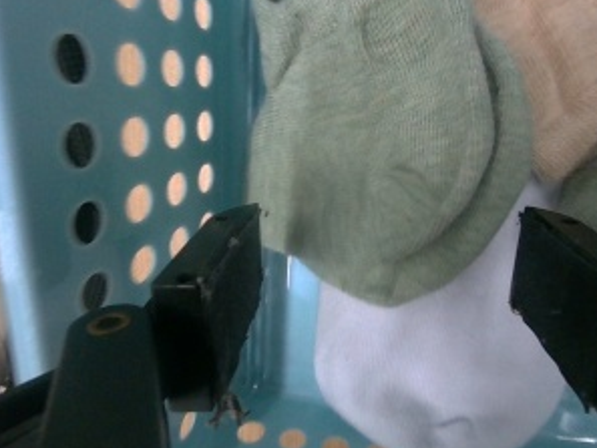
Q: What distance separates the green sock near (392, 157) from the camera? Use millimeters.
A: About 109 mm
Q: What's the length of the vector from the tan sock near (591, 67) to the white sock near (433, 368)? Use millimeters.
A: About 94 mm
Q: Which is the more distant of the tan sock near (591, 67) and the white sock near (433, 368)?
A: The white sock
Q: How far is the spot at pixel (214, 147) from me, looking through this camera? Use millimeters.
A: About 131 mm
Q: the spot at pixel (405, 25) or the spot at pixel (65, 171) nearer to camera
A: The spot at pixel (65, 171)
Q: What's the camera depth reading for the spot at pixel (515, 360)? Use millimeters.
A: About 126 mm
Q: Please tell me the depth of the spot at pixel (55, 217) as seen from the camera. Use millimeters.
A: About 82 mm
